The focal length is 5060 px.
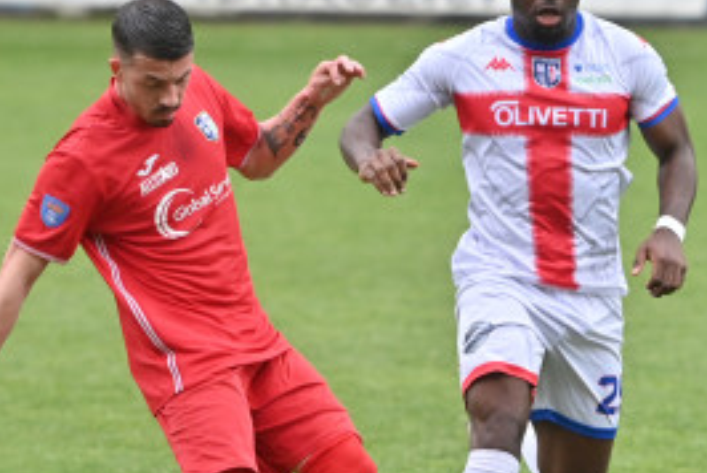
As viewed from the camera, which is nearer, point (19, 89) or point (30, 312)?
point (30, 312)

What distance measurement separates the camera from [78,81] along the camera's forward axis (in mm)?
46757

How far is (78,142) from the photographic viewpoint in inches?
549

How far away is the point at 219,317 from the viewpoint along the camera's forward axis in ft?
47.0

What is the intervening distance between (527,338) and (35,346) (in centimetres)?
1079

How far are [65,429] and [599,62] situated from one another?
675 cm

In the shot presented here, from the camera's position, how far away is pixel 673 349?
25308 mm

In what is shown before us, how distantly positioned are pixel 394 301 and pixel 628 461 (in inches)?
307

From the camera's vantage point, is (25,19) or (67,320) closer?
(67,320)

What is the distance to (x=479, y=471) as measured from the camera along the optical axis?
48.6 feet

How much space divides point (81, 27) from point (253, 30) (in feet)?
7.49

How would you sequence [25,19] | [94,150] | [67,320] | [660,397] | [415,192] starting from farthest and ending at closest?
1. [25,19]
2. [415,192]
3. [67,320]
4. [660,397]
5. [94,150]

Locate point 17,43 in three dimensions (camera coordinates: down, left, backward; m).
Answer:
(-2.00, 3.49, -52.60)

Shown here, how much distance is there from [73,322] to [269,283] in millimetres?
2386

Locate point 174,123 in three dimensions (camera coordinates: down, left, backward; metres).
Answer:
(-0.32, 0.51, -14.30)

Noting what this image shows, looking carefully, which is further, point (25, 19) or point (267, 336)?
point (25, 19)

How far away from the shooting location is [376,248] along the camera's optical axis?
31.8 metres

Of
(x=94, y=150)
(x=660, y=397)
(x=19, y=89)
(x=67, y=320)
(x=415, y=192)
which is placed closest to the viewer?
(x=94, y=150)

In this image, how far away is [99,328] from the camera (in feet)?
87.8

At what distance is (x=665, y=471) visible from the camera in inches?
787

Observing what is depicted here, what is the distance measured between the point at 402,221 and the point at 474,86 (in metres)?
18.5

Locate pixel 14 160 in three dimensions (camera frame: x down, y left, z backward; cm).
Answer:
(-58, 259, -3873)

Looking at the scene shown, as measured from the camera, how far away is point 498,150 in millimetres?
15490
